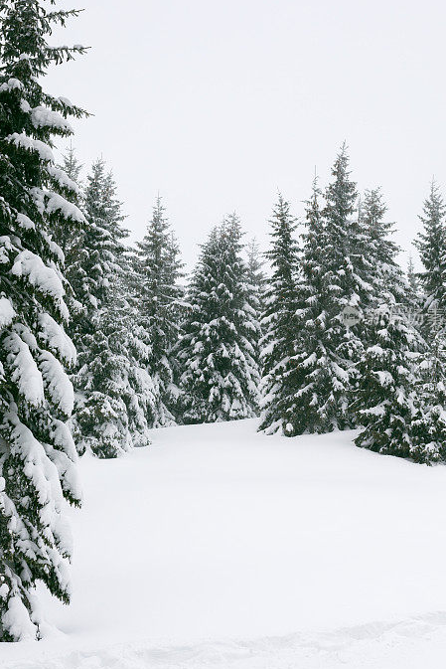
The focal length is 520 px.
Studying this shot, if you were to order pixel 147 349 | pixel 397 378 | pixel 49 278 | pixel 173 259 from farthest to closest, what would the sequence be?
pixel 173 259 → pixel 147 349 → pixel 397 378 → pixel 49 278

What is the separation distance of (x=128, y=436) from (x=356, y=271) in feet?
45.3

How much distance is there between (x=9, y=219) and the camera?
7399mm

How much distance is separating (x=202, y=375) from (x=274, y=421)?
8.15 meters

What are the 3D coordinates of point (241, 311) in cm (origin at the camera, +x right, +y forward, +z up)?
(123, 3370, 150)

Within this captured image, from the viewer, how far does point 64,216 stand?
25.3 feet

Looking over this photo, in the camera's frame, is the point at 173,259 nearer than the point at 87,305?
No

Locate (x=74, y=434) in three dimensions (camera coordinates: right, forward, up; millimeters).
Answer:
(-5332, 18914, -3607)

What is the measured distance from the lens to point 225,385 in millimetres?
32230

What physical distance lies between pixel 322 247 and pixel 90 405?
13.1 m

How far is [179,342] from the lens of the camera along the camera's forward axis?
33.9m

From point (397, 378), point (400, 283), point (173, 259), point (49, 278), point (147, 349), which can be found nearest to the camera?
point (49, 278)

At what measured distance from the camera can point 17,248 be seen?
7517mm

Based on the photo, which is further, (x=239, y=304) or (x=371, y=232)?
(x=239, y=304)

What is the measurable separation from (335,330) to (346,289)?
2.86m

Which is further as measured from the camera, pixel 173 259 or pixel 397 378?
pixel 173 259

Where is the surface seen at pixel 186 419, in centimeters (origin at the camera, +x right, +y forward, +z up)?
(-246, 3504, -572)

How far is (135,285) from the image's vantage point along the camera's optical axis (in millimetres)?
26997

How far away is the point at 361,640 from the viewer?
279 inches

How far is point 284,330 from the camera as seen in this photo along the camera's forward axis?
25092 mm

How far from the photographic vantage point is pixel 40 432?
8.06 m

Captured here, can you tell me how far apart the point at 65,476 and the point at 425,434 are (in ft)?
47.5

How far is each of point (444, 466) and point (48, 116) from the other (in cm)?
1669
